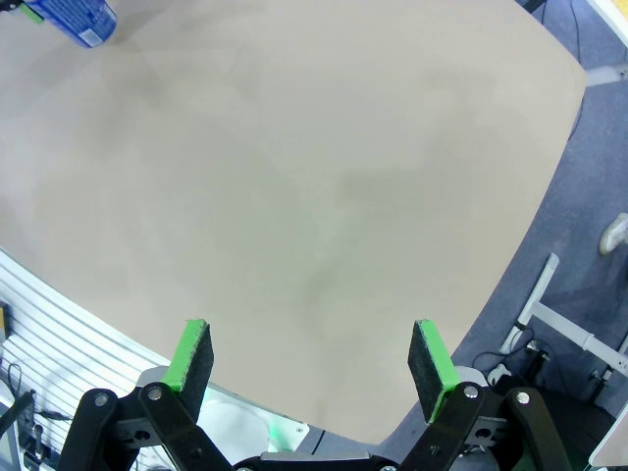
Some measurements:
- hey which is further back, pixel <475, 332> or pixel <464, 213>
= pixel <475, 332>
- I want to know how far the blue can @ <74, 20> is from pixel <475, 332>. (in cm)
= 144.2
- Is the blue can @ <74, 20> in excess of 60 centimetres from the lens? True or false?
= False
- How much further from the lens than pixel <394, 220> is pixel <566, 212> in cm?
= 81.3
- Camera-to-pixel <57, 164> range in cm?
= 32.2
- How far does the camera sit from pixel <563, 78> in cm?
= 34.6
